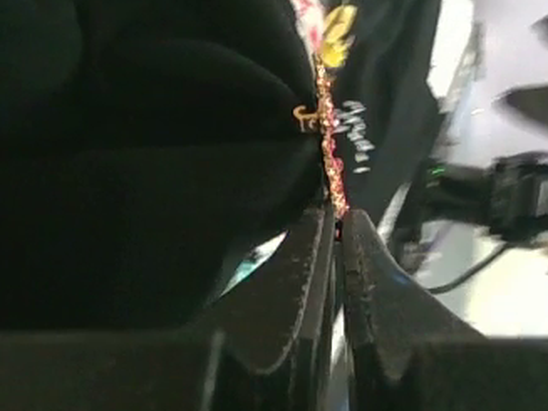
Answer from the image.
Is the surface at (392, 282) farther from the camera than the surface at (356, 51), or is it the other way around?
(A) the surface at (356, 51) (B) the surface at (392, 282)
(A)
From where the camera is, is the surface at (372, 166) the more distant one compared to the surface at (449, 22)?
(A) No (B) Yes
(A)
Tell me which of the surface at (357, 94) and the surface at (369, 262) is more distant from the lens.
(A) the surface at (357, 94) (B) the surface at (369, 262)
(A)
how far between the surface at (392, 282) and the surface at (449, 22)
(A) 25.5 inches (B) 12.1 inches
(A)
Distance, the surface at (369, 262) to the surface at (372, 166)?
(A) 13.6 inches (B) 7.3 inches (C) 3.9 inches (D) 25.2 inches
(A)
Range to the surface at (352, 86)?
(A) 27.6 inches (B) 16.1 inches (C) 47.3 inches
(B)
